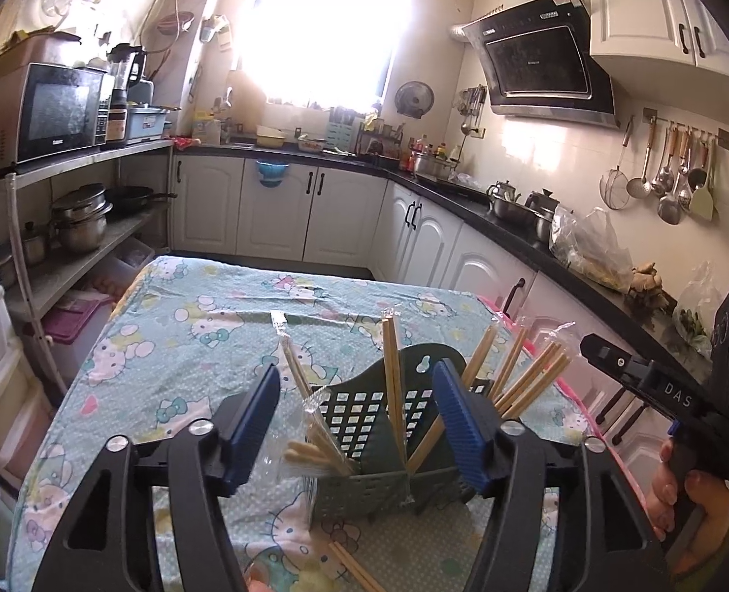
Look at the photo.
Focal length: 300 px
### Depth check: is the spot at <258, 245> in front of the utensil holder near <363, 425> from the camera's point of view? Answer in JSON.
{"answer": false}

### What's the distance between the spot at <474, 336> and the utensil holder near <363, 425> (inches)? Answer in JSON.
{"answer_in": 15.3}

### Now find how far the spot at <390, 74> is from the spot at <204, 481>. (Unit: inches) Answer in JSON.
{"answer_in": 95.6}

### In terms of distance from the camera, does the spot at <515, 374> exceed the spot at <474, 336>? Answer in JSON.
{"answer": false}

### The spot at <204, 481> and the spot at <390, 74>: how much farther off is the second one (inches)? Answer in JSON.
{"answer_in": 68.7}

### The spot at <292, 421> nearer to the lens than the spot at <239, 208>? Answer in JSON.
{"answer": true}

